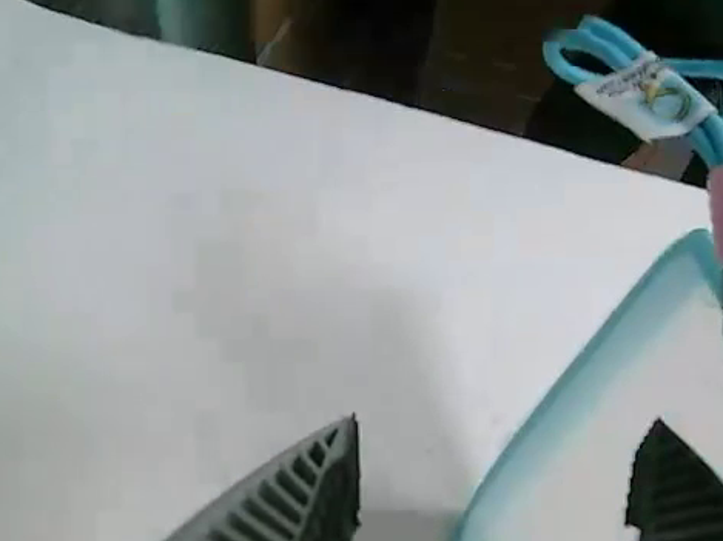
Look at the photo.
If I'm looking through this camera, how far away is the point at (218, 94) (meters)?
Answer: 0.545
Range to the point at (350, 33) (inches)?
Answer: 70.3
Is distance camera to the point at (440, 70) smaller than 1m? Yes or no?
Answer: no
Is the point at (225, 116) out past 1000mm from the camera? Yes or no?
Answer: no
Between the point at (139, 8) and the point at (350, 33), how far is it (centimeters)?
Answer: 88.9
